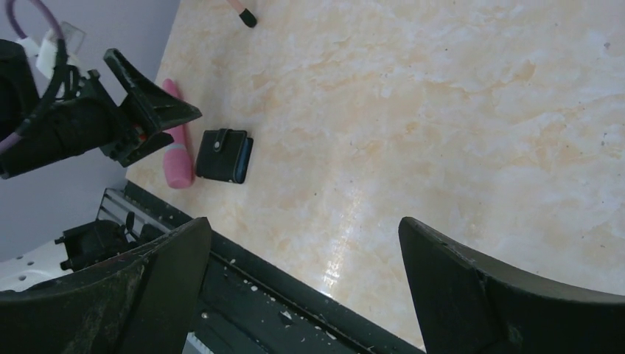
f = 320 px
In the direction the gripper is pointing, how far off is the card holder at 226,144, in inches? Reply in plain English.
The approach-axis offset between the TCP and the card holder at 226,144 is 10.8 inches.

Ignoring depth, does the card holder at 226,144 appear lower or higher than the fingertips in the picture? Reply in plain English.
The card holder at 226,144 is higher in the picture.

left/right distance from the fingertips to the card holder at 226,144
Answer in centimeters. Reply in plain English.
To be in line with the card holder at 226,144, the fingertips should slide 12.6 centimeters left.

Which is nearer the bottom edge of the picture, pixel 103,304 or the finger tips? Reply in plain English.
Pixel 103,304 is nearer the bottom of the picture than the finger tips.

